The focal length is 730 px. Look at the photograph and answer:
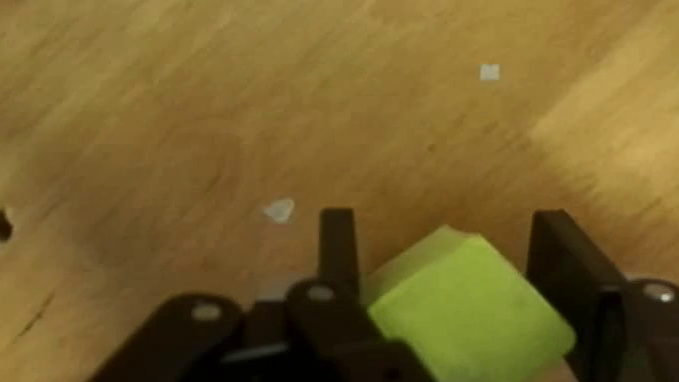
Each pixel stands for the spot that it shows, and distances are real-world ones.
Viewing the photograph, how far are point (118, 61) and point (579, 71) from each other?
0.113 metres

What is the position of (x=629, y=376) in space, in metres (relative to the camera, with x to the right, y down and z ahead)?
(0.044, 0.028, 0.112)

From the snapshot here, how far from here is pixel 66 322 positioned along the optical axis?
0.633ft

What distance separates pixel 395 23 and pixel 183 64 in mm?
53

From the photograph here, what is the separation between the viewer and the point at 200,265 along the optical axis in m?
0.189

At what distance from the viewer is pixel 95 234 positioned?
0.189 meters

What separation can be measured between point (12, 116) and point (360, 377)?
13.1 cm

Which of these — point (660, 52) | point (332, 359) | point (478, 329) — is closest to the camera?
point (332, 359)

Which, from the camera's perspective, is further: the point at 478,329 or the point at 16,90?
the point at 16,90

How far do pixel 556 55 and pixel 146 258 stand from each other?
115 millimetres

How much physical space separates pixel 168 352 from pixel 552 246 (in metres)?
0.089

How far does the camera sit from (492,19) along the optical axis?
17.8 centimetres

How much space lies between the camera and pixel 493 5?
177 mm

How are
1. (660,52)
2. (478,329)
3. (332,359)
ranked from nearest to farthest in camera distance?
(332,359) → (478,329) → (660,52)

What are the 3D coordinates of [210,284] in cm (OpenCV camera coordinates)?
(-3.4, 2.4, 19.0)

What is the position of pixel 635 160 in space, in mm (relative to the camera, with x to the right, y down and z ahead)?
(72, -7, 182)

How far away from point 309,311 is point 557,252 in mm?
62

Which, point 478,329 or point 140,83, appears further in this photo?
point 140,83

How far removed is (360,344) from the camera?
0.340 feet

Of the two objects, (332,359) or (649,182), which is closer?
(332,359)

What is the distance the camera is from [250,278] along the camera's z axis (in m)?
0.190

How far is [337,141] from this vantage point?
7.22 inches

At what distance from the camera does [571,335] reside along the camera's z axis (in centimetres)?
14.2
